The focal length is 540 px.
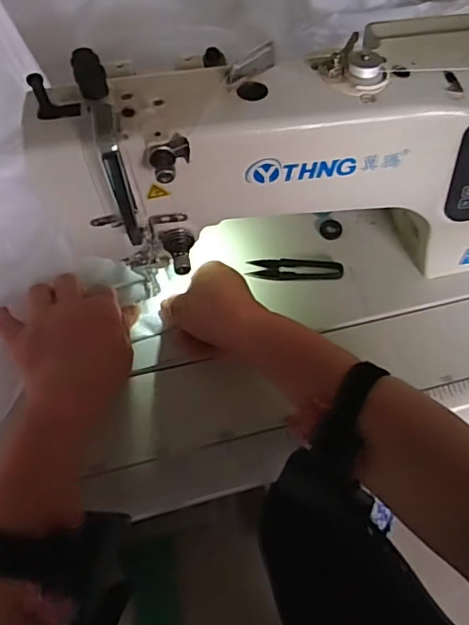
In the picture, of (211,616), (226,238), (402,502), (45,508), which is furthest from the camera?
(211,616)

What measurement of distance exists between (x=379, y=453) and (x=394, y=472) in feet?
0.047

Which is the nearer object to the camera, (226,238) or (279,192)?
(279,192)

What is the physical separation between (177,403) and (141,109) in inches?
10.02

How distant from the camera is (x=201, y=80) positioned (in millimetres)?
372

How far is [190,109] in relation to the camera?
0.357m

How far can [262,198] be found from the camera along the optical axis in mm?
401

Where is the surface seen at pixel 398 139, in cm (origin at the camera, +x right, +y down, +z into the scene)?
(12.0, -12.8, 36.4)

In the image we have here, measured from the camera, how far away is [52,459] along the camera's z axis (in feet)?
1.313

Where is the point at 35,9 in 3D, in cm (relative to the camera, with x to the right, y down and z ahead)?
(-29.9, -46.7, 81.9)

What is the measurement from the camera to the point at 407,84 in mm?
363

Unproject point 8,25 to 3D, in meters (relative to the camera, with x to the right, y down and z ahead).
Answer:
(-0.210, -0.275, 0.515)

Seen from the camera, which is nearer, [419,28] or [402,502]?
[402,502]

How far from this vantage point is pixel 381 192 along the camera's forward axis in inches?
15.94

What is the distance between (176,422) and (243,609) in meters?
0.736

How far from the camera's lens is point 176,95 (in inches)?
14.31

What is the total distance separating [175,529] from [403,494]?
33.14 inches

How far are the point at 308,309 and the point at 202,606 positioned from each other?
77.8cm

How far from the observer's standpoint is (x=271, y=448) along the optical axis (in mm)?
474

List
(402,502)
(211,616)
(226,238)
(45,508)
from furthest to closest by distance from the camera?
(211,616), (226,238), (45,508), (402,502)

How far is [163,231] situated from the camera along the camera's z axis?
1.389 feet

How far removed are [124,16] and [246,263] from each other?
55.2 centimetres

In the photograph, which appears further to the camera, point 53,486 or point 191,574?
point 191,574
